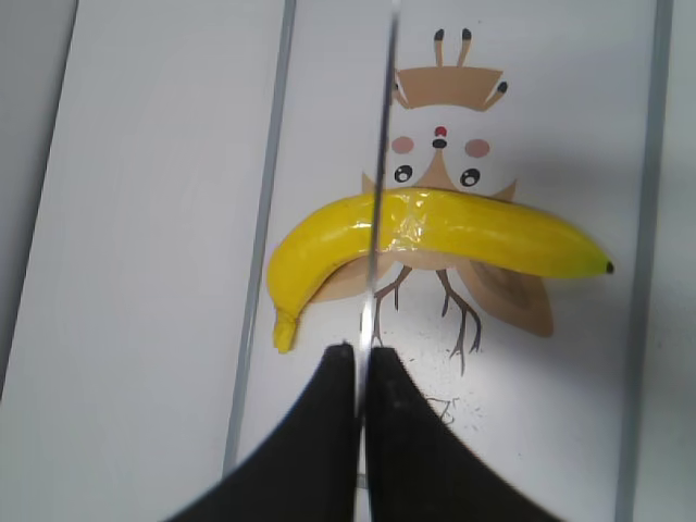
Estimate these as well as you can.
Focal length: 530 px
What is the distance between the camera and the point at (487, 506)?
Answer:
2.5 in
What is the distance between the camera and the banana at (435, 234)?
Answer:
10.7 in
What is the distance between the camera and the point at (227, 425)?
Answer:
13.2 in
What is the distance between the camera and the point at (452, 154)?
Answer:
12.0 in
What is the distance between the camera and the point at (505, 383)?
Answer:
11.2 in
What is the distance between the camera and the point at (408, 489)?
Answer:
2.6 in
